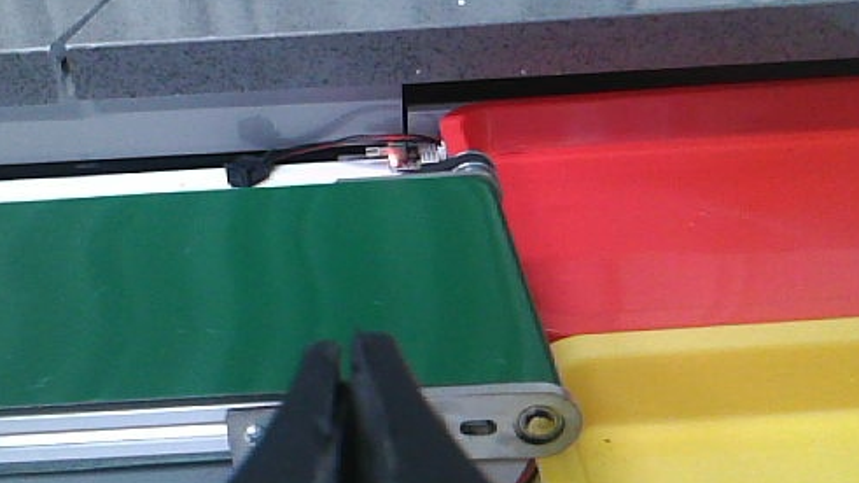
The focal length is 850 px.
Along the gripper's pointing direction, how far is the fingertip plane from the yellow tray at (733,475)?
The yellow tray at (733,475): 15.7 centimetres.

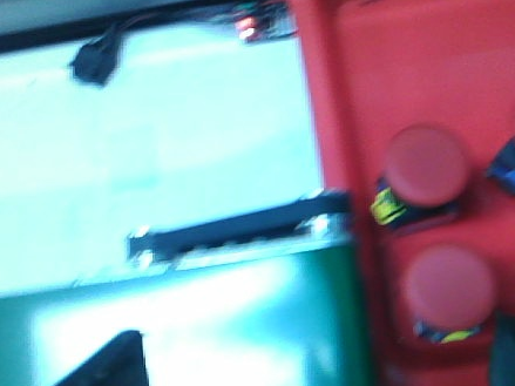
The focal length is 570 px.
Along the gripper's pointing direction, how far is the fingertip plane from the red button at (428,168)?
The red button at (428,168): 14.0 centimetres.

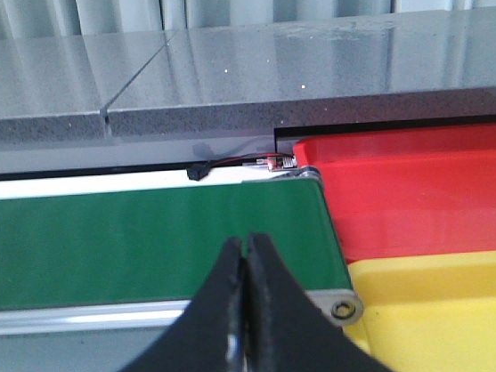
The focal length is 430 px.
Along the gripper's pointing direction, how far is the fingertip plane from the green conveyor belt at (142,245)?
The green conveyor belt at (142,245): 19.8 centimetres.

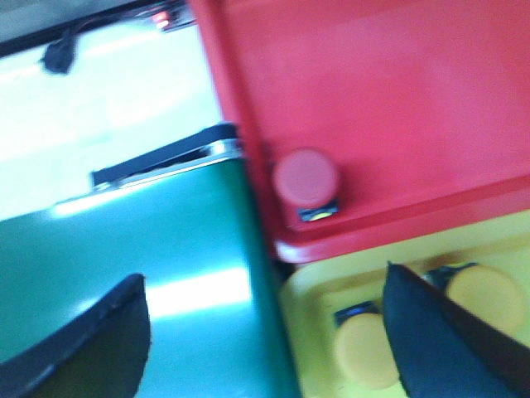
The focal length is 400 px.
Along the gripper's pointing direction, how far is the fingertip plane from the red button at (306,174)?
The red button at (306,174): 11.8 centimetres.

